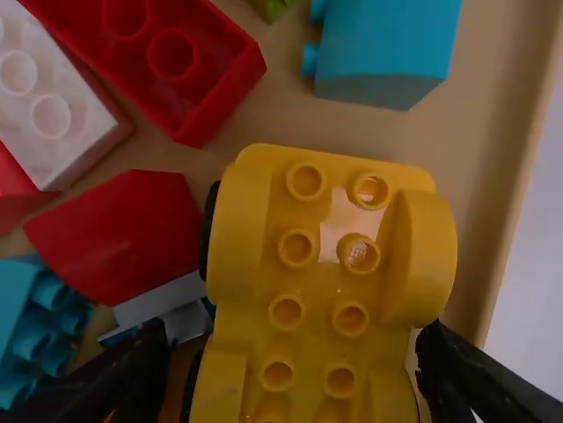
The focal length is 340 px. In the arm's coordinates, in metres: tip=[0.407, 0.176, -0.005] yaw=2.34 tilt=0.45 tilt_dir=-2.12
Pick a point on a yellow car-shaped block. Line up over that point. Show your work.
Yellow car-shaped block: pixel (325, 273)
Spot straight below the gripper: (290, 339)
Error right in the image ≈ 0.010 m
Error up in the image ≈ 0.021 m
Image right, in the arm's axes = (cos(yaw), sin(yaw)) = (cos(2.34), sin(2.34)) = (-0.696, 0.718)
Image up, in the arm's axes = (-sin(yaw), cos(yaw)) = (-0.718, -0.696)
Move = error right × image right + error up × image up = 0.010 × (-0.696, 0.718) + 0.021 × (-0.718, -0.696) = (-0.022, -0.007) m
Goal = tip + move = (0.407, 0.176) + (-0.022, -0.007) = (0.385, 0.169) m
Distance to move = √((-0.022)² + (-0.007)²) = 0.023 m
Lined up to begin with (within 0.02 m)? 0.023 ≥ 0.02, so no
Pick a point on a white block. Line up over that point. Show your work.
White block: pixel (65, 114)
Spot straight below the gripper: (290, 339)
Error right in the image ≈ -0.063 m
Error up in the image ≈ 0.063 m
Image right, in the arm's axes = (cos(yaw), sin(yaw)) = (cos(2.34), sin(2.34)) = (-0.696, 0.718)
Image up, in the arm's axes = (-sin(yaw), cos(yaw)) = (-0.718, -0.696)
Move = error right × image right + error up × image up = -0.063 × (-0.696, 0.718) + 0.063 × (-0.718, -0.696) = (-0.001, -0.089) m
Goal = tip + move = (0.407, 0.176) + (-0.001, -0.089) = (0.406, 0.087) m
Distance to move = √((-0.001)² + (-0.089)²) = 0.089 m
Lined up to begin with (within 0.02 m)? 0.089 ≥ 0.02, so no
